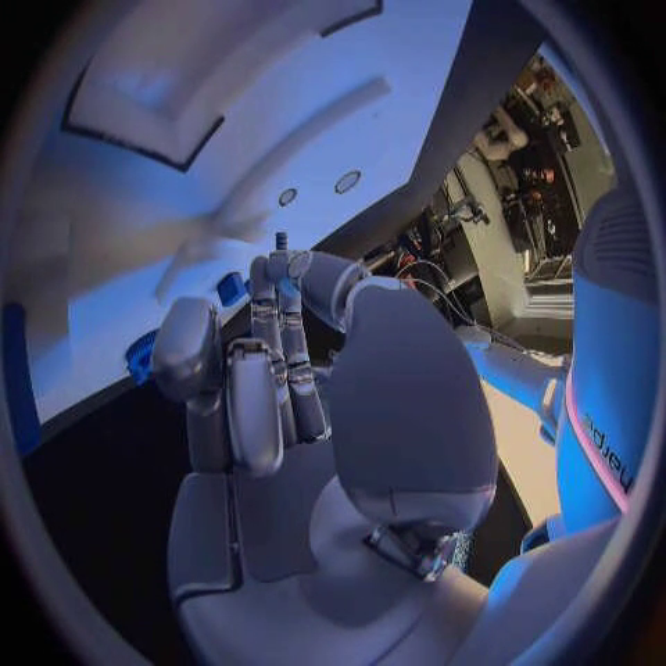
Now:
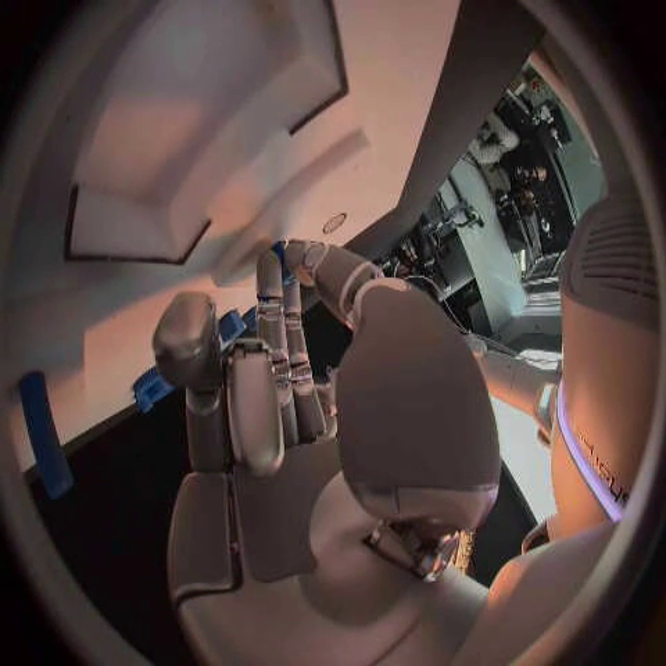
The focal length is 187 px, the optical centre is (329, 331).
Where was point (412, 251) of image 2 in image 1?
[418, 240]
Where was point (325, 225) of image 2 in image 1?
[338, 182]
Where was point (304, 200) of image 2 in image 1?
[321, 142]
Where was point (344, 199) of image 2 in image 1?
[360, 153]
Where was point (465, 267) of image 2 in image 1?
[469, 262]
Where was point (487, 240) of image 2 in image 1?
[492, 238]
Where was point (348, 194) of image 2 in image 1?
[365, 151]
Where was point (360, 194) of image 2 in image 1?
[375, 155]
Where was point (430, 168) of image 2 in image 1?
[444, 144]
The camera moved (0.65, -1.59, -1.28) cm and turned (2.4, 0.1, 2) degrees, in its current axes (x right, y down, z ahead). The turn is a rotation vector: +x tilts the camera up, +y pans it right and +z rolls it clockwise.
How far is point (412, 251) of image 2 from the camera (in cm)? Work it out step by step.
Same point in image 1: (418, 240)
Lens distortion: too large to triangulate
Depth by eye ≈ 58.2 cm
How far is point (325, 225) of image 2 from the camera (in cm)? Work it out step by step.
Same point in image 1: (338, 182)
Lens distortion: too large to triangulate
Depth by eye ≈ 14.0 cm
